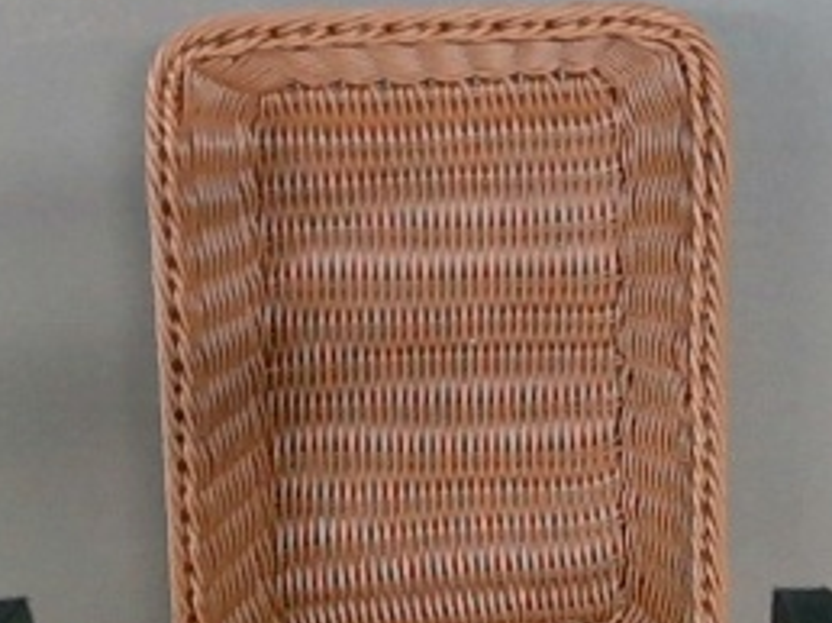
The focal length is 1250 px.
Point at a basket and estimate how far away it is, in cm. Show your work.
Location: (440, 221)
Edge pixels: (162, 397), (719, 380)
Span in the image = √((719 - 162)² + (397 - 380)²) = 557 px
Real span ≈ 23.9 cm
Depth = focal length · real span / span in the image = 1250 · 23.9 / 557 = 53.6 cm
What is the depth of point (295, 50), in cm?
53.6
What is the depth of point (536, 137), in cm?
57.3
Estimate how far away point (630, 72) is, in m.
0.558
